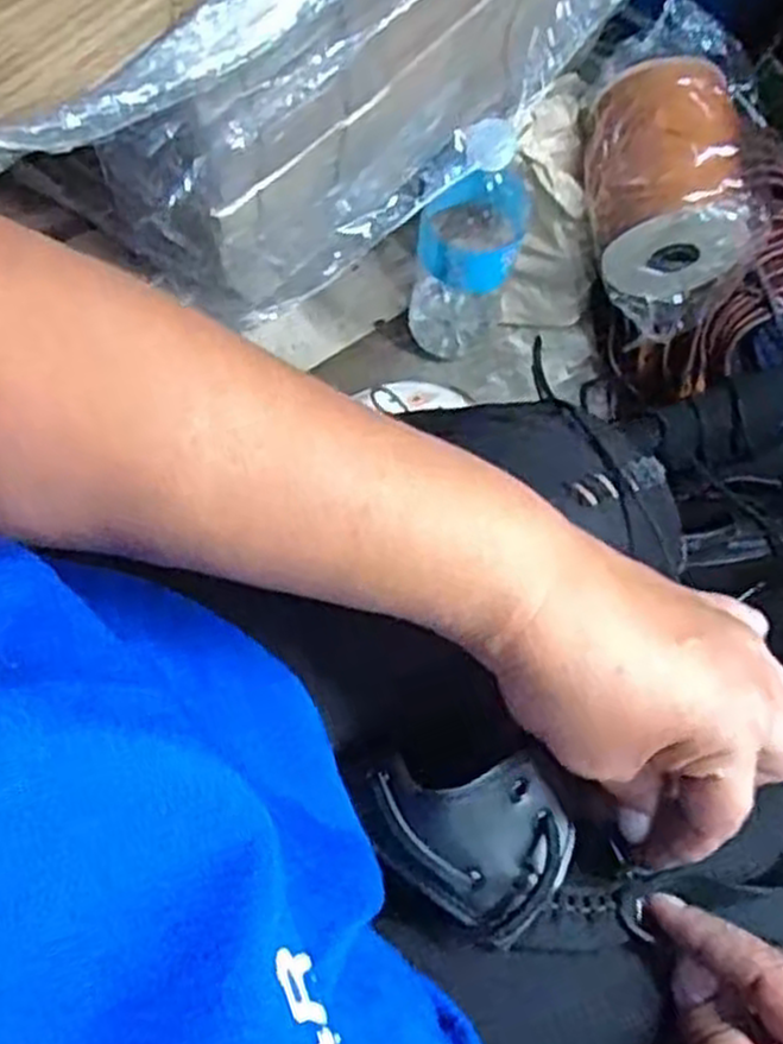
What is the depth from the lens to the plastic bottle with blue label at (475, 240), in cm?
71.0
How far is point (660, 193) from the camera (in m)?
0.64
